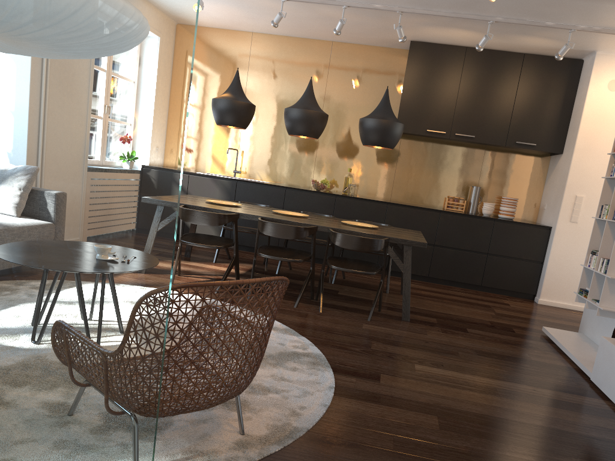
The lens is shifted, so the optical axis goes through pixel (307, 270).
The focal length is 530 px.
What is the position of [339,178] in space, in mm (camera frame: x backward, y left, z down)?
(-7112, -430, -1230)

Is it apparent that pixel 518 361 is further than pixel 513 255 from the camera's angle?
No

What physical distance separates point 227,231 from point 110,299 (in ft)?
19.2

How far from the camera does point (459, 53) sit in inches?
244

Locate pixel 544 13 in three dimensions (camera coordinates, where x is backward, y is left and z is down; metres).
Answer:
(-4.76, -2.12, -2.30)

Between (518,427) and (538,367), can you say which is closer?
(518,427)

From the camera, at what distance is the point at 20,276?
0.99 metres

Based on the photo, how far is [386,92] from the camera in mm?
4741

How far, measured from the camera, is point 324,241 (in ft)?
19.1

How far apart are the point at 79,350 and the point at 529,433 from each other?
2.33m

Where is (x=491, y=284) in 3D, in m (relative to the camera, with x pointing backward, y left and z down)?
(-6.33, -2.19, 0.16)

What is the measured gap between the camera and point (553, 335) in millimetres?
4478

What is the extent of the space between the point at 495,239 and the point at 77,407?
589 centimetres

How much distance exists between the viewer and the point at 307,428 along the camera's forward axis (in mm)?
2330

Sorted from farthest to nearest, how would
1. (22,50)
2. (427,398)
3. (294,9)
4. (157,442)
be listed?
(294,9) > (427,398) > (157,442) > (22,50)

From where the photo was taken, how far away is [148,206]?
0.93 m

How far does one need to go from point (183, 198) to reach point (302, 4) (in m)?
2.41

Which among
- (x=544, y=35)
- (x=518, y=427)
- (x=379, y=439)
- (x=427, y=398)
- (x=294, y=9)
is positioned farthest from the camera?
(x=294, y=9)

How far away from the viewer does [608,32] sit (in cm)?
491

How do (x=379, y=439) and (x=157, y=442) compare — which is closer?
(x=157, y=442)

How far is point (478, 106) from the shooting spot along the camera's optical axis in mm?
6251

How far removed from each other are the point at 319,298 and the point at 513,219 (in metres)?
3.09

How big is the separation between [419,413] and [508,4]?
12.6ft
